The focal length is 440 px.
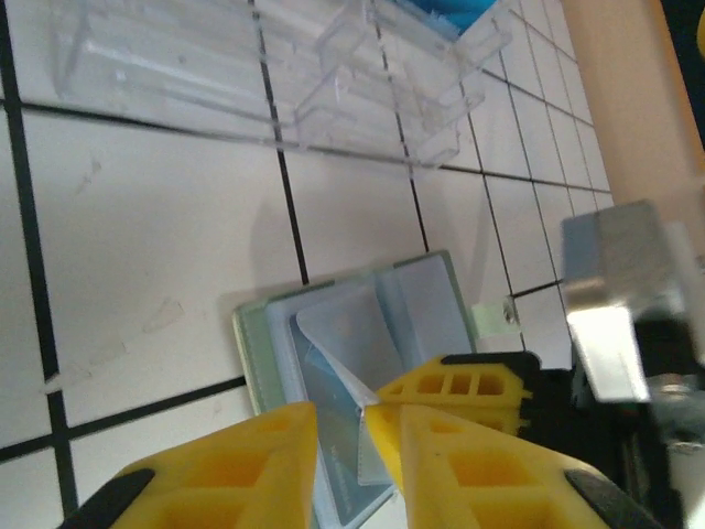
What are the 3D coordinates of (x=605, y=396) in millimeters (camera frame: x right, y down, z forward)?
(65, 33, 109)

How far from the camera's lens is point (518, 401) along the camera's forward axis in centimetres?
15.0

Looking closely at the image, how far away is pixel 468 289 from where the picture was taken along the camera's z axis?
0.293 m

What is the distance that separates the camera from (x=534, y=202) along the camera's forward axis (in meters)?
0.408

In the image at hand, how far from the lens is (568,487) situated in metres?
0.060

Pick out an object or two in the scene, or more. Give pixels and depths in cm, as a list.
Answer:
- card holder [423, 292]: 23.9 cm

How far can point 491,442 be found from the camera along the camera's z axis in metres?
0.073

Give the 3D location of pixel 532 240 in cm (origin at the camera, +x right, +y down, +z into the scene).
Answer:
(16.1, -2.3, 38.5)

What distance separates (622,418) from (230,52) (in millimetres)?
207

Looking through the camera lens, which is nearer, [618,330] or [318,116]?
[618,330]

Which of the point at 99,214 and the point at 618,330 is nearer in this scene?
the point at 618,330

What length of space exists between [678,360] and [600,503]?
49 mm

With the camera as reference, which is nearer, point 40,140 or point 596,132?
point 40,140

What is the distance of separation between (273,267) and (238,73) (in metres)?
0.088

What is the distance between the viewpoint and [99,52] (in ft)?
0.497

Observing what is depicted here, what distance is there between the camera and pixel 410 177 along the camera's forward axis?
0.271 meters

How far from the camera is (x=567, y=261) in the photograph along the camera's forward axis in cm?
11.0

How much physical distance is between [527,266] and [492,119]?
0.131 m
